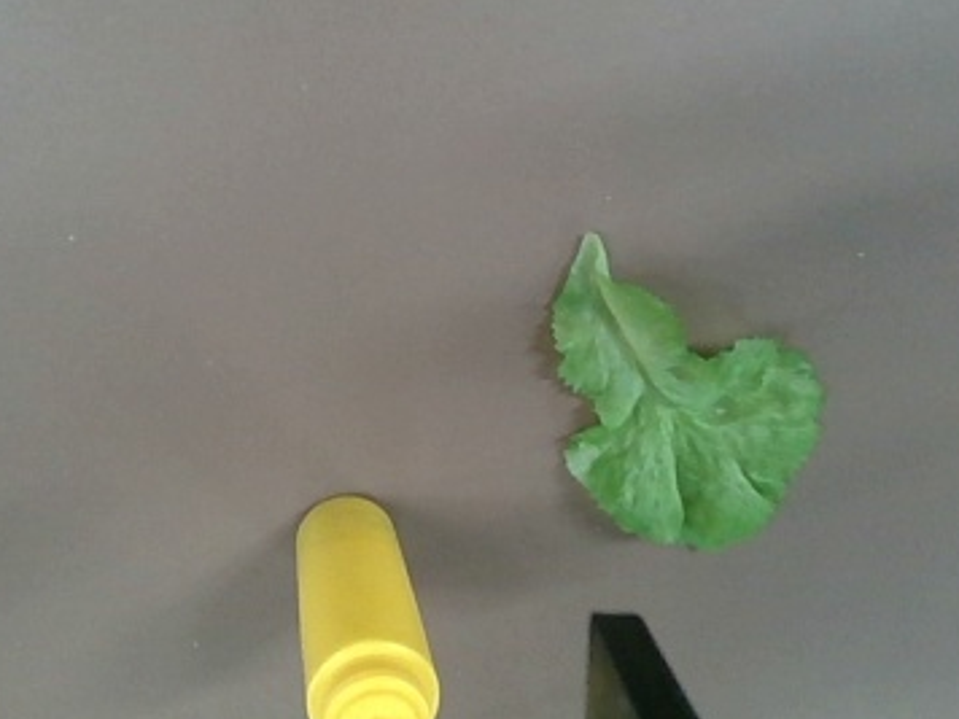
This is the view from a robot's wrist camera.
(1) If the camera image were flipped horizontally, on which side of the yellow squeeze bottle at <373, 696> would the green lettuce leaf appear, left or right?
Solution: left
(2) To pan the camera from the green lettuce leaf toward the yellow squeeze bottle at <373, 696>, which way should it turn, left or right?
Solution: left
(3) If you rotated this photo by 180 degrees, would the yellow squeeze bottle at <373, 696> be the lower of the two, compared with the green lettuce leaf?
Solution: no
